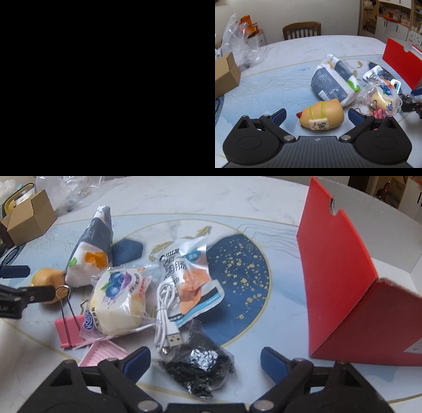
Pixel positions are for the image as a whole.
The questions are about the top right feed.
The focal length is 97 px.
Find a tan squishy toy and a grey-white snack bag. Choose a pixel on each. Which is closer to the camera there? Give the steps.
Tan squishy toy: pixel (322, 115), depth ≈ 13.8 cm
Grey-white snack bag: pixel (333, 80), depth ≈ 19.7 cm
Compare the depths: 13.8 < 19.7
Closer to the camera: tan squishy toy
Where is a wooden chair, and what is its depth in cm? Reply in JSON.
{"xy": [301, 30], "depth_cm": 104.4}
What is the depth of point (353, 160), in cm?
3.8
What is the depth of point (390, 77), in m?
0.267
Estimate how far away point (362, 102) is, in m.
0.206
